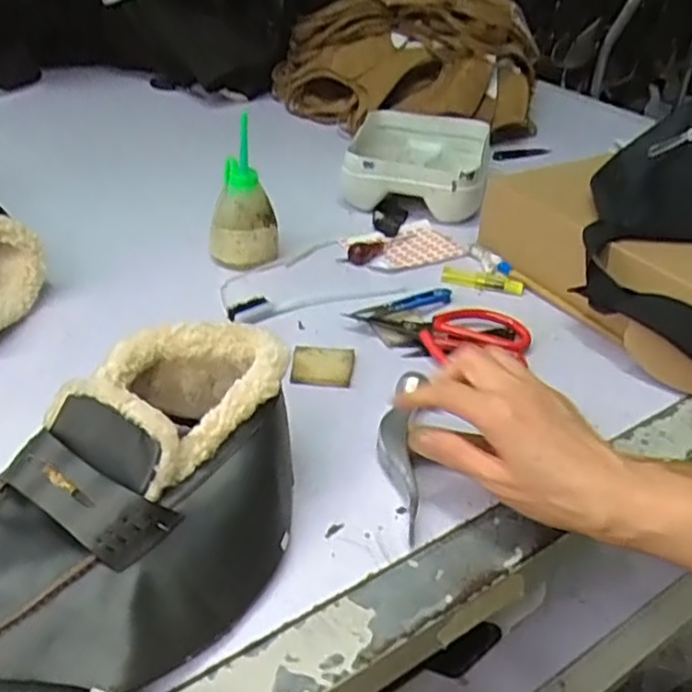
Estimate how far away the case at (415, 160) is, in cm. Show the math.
Edge pixels: (341, 167), (487, 166)
Actual size ≈ 17.5 cm
Size in pixels = √((487 − 341)² + (167 − 166)²) = 146 px
Focal length ≈ 700 px
Distance = focal length × actual size ÷ size in pixels = 700 × 17.5 ÷ 146 = 83.9 cm
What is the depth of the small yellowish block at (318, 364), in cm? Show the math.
Edge pixels: (291, 365), (353, 370)
Actual size ≈ 5.0 cm
Size in pixels = √((353 − 291)² + (370 − 365)²) = 62 px
Distance = focal length × actual size ÷ size in pixels = 700 × 5.0 ÷ 62 = 56.5 cm
